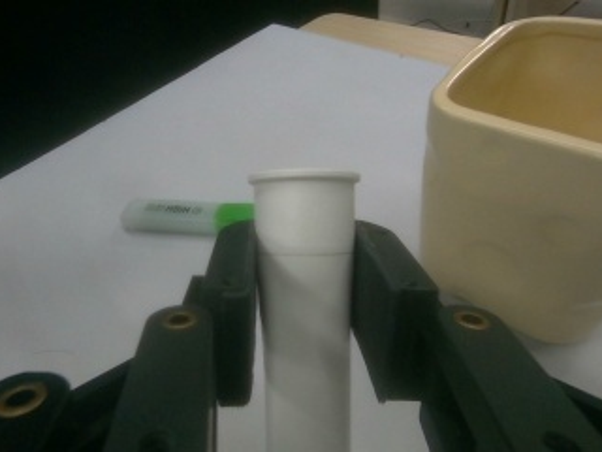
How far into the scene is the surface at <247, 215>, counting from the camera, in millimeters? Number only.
274
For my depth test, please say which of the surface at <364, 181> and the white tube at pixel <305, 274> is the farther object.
surface at <364, 181>
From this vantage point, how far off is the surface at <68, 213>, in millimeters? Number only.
323
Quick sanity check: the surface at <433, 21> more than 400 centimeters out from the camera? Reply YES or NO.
NO
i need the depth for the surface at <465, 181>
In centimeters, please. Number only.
16.2
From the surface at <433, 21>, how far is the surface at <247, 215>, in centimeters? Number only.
196.9
